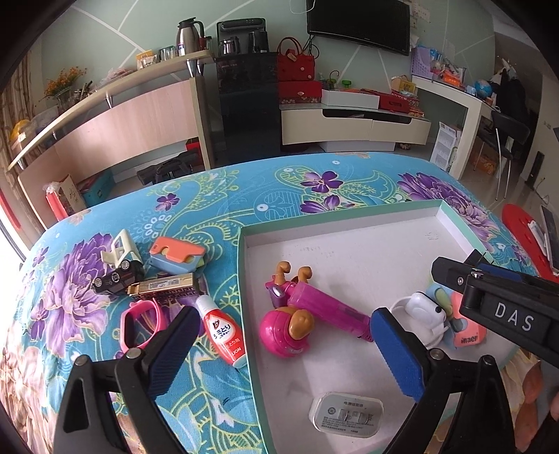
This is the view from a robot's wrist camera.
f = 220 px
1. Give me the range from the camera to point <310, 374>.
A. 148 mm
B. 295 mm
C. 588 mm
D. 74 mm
A.
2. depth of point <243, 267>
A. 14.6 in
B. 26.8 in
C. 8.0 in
C.
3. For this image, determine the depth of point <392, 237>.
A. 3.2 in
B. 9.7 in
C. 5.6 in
B.
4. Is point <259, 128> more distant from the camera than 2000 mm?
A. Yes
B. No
B.
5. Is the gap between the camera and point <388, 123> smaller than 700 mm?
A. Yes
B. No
B.
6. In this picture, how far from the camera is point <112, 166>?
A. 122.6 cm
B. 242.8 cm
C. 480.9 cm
A.
